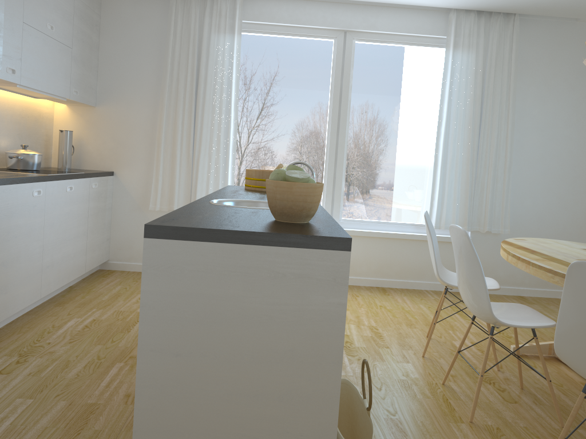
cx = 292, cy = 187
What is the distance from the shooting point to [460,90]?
4811 mm

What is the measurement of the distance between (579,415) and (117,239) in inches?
156

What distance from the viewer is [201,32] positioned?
477cm

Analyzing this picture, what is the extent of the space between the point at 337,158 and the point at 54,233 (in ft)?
8.52

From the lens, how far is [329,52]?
4.93 meters

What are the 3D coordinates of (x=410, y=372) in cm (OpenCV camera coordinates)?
(67, 106, 290)

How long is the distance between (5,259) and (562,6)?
189 inches

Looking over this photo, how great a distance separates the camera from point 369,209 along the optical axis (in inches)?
198

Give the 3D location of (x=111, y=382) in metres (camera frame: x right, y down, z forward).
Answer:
(-0.90, 0.97, 2.52)

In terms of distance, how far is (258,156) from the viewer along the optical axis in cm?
496

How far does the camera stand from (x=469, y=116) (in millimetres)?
4816

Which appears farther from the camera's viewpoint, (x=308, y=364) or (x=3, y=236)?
(x=3, y=236)

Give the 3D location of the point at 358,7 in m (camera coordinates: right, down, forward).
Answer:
(0.62, -1.72, 4.82)

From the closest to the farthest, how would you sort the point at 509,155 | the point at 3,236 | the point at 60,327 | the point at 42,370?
the point at 42,370
the point at 3,236
the point at 60,327
the point at 509,155

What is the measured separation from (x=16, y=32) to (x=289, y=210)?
2.65 meters

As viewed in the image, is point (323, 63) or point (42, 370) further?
point (323, 63)

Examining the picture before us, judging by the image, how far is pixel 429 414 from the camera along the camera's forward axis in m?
2.42

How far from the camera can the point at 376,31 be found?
485 cm

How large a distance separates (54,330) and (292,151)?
8.68 ft

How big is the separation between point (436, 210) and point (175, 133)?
2.58 meters

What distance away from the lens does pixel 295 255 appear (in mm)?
1471

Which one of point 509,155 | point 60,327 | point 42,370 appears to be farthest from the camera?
point 509,155

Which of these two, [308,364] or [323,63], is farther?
[323,63]
